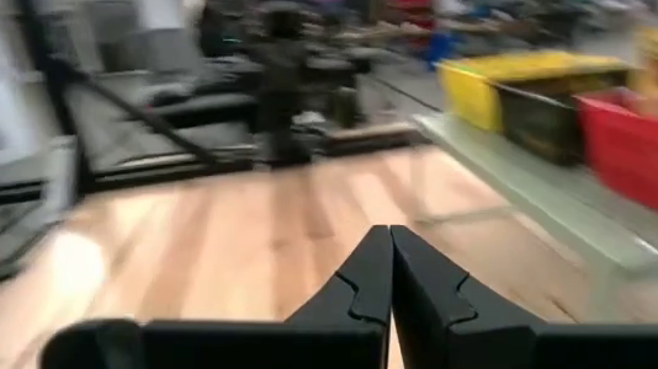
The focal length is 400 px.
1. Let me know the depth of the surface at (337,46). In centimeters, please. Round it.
I'd estimate 59 cm.
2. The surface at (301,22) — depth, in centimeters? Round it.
It's roughly 56 cm from the lens.
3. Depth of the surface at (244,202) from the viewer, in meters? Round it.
Close to 0.64 m.
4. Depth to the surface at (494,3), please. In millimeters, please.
4356 mm from the camera.
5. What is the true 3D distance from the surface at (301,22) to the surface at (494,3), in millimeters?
~4628 mm
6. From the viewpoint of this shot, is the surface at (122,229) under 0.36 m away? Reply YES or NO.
NO.
